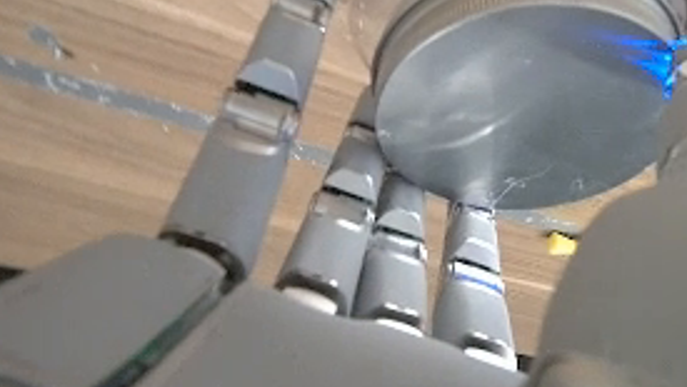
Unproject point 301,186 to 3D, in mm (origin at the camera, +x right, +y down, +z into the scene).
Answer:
(-25, -5, 377)

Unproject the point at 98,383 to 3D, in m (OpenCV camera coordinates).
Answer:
(-0.024, 0.018, 0.061)

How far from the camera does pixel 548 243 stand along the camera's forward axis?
0.404 metres

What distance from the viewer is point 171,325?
0.069 m

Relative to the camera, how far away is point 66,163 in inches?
15.12

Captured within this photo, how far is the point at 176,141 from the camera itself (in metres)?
0.354

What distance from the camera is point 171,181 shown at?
1.273 feet

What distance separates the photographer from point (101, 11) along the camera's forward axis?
0.934ft

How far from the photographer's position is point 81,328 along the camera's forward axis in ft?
0.216

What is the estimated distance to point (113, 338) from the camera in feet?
0.215

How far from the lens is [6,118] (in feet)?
1.168
